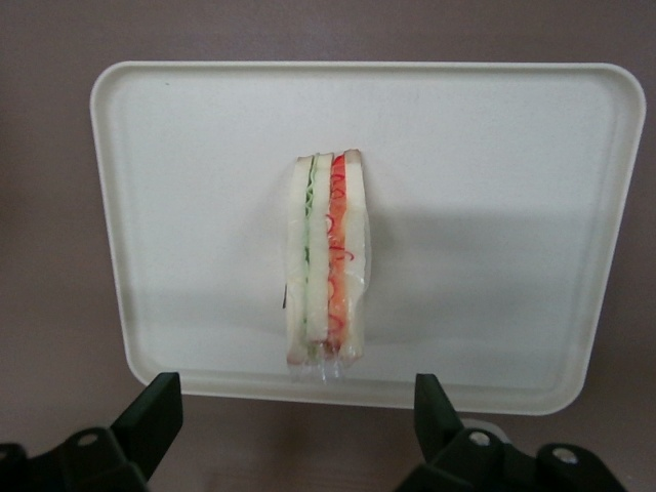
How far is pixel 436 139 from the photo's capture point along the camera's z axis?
0.923 feet

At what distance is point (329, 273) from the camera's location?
23.5 cm

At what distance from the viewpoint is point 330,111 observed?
0.282 metres

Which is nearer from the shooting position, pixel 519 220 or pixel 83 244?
pixel 519 220

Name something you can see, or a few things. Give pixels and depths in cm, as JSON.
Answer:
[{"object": "tray", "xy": [492, 205], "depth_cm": 29.1}]

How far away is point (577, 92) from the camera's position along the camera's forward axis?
0.871 ft

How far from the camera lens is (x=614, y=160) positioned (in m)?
0.275

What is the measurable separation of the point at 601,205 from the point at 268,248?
0.814 ft

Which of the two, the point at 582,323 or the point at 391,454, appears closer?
the point at 582,323

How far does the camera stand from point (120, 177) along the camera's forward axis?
1.008 feet

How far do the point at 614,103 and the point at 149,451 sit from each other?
0.327 m

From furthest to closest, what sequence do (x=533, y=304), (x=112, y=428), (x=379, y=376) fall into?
(x=379, y=376) > (x=533, y=304) > (x=112, y=428)

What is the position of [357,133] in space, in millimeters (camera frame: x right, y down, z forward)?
(19, -84, 285)

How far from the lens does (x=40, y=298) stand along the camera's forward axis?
1.136 feet

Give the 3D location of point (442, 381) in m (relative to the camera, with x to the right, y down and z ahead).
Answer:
(0.094, 0.110, 0.335)

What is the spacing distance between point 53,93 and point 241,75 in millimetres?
145

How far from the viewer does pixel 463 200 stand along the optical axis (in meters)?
0.291

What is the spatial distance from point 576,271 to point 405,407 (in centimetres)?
17.4
